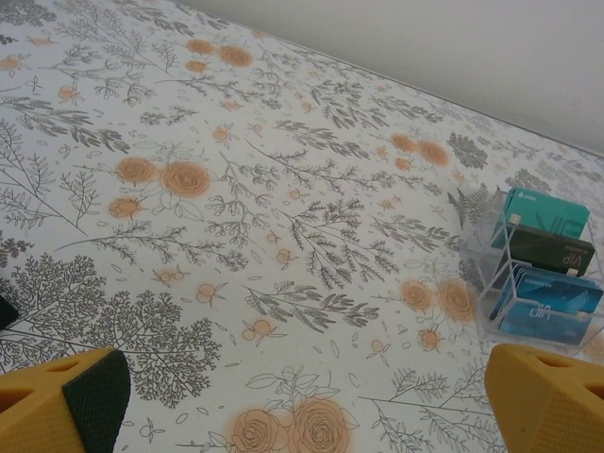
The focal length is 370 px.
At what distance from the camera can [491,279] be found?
0.319 metres

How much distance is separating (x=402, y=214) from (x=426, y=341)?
0.128 m

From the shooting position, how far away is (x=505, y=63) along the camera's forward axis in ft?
1.766

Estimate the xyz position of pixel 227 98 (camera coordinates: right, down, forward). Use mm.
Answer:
(-74, -136, 393)

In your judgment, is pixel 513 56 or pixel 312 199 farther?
pixel 513 56

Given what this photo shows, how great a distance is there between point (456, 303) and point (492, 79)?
0.402m

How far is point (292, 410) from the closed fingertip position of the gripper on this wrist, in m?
0.170

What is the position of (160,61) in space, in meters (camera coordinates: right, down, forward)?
(-0.147, -0.176, 0.394)

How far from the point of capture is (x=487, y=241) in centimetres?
33.5

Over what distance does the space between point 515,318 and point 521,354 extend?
0.270 meters

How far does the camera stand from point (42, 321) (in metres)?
0.227

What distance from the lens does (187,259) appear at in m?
0.278

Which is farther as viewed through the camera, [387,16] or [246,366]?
[387,16]

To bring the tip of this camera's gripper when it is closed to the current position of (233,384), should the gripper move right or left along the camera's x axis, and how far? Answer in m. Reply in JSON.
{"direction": "left", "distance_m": 0.044}

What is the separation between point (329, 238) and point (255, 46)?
0.928 feet

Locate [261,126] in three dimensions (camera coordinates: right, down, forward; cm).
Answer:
(-3.7, -10.3, 38.4)

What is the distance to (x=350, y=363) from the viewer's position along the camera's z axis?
10.63 inches

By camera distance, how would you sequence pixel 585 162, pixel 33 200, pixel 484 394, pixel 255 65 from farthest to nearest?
pixel 585 162
pixel 255 65
pixel 484 394
pixel 33 200

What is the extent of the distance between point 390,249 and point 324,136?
0.146 m

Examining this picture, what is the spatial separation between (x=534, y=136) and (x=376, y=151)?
0.992 feet

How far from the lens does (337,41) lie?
0.542 m

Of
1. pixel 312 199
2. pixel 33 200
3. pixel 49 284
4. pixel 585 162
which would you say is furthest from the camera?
pixel 585 162

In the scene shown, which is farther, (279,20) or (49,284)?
(279,20)

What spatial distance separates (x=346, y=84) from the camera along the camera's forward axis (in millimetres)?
476

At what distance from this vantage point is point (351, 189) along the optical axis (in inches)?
14.60

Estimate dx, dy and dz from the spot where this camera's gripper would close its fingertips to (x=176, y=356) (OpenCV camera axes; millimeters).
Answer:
(-80, 49, 145)

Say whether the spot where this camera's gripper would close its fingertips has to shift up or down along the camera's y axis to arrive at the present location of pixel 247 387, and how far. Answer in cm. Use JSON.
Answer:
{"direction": "down", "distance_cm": 7.0}
